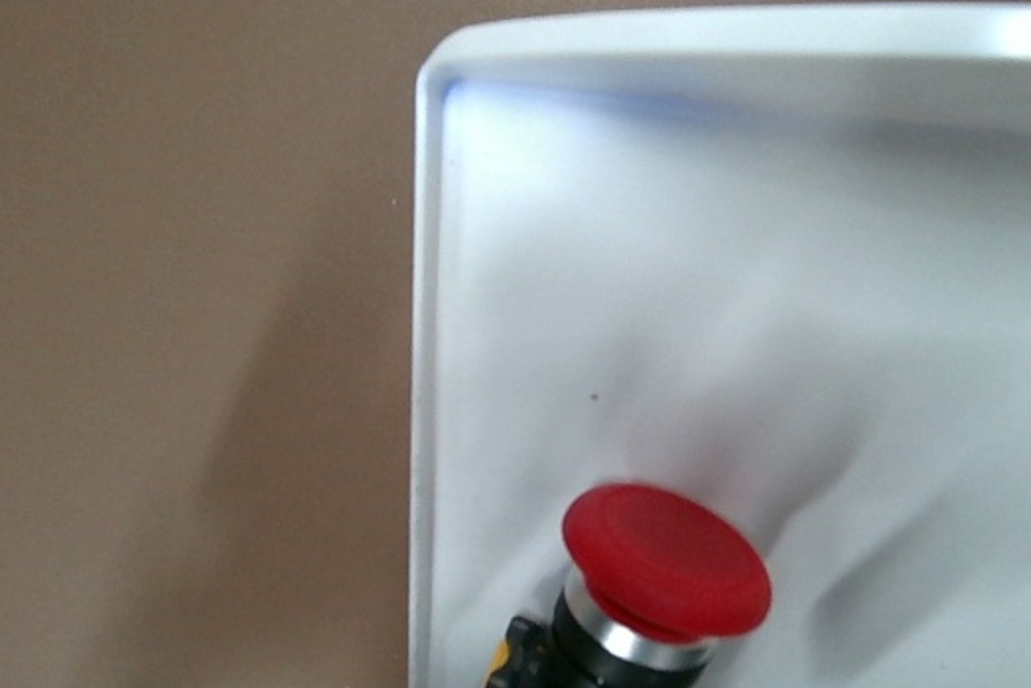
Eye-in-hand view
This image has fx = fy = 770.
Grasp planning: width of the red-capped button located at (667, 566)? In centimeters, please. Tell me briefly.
Edge to edge, the red-capped button located at (667, 566) spans 4.6 cm.
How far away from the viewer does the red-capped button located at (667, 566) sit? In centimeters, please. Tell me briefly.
The distance from the camera to the red-capped button located at (667, 566) is 15.3 cm.
